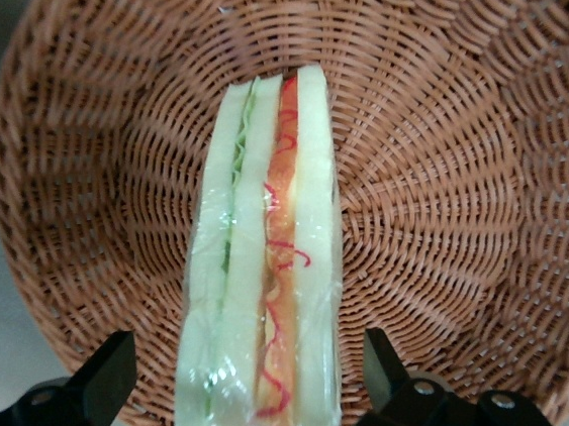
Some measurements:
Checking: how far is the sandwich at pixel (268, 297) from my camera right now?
0.125 metres.

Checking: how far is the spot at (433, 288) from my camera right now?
0.207 metres.

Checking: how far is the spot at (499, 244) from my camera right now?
0.195 metres.

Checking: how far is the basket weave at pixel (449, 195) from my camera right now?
0.191 metres.

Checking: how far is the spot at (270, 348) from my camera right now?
0.120 metres.

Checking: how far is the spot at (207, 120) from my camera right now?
0.201 metres.

